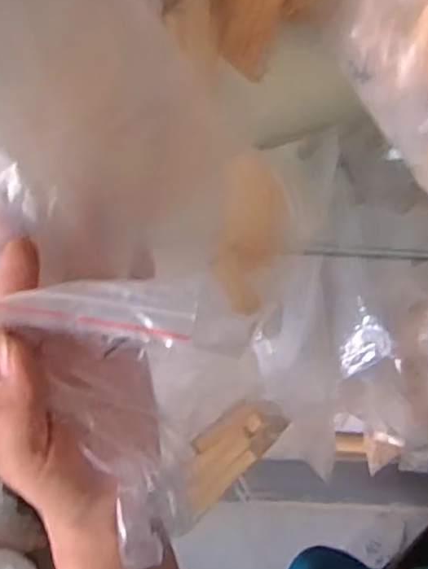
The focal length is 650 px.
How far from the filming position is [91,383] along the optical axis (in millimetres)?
331

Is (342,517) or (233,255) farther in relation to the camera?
(342,517)

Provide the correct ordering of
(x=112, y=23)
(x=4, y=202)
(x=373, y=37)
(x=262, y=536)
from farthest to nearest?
(x=262, y=536) → (x=373, y=37) → (x=112, y=23) → (x=4, y=202)

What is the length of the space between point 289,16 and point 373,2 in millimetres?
106

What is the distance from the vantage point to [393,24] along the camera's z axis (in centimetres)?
35.5

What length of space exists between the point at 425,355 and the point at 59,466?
1.704 feet

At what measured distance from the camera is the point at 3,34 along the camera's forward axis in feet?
0.98

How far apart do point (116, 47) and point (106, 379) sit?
0.548 feet

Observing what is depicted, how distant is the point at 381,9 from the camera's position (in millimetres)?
364

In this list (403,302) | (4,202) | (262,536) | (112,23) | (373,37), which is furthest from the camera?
(262,536)

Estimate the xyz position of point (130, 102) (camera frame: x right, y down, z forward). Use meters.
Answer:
(-0.042, -0.094, 0.346)

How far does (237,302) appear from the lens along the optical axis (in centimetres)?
38.1

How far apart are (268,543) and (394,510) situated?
31.0 centimetres

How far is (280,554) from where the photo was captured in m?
1.44

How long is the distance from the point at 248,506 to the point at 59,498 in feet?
3.87

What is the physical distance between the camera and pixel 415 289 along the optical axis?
2.304 ft

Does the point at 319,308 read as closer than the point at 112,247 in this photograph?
No

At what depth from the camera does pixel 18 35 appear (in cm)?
30.4

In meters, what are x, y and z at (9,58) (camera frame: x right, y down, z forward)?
(-0.089, -0.099, 0.300)

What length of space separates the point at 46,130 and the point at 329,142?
1.649ft

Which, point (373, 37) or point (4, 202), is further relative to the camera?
point (373, 37)

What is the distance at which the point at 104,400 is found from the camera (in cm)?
33.2

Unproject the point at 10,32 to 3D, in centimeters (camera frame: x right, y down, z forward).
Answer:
(-8.9, -11.1, 30.0)
